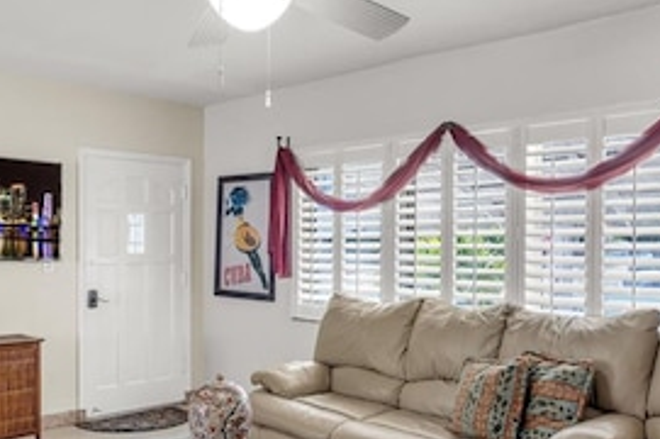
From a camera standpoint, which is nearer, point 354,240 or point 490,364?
point 490,364

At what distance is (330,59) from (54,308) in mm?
2804

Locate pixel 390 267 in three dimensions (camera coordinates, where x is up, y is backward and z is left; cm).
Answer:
(-34, -512, -41)

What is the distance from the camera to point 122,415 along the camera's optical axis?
19.2ft

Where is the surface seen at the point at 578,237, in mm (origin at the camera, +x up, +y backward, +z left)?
(-113, -4262, -1411)

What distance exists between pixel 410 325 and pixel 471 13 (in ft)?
6.08

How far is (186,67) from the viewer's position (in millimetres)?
5225

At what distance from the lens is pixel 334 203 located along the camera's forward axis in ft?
17.6

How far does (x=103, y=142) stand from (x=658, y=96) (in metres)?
4.05

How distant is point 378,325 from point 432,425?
0.88m

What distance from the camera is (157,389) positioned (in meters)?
6.20

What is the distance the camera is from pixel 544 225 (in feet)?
14.4

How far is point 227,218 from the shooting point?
6.37m

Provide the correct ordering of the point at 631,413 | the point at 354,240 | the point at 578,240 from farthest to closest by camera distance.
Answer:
the point at 354,240, the point at 578,240, the point at 631,413

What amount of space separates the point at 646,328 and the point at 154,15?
305 cm

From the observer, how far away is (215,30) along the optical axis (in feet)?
10.5

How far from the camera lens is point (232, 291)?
629 centimetres

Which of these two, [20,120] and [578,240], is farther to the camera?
[20,120]

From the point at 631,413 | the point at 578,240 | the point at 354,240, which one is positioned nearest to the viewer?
the point at 631,413

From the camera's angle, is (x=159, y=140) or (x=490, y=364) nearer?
(x=490, y=364)

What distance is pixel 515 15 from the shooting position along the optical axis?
4.14 metres

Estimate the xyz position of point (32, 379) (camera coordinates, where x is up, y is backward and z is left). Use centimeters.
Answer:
(-111, -498, 207)

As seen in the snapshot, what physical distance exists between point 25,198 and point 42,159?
338 millimetres
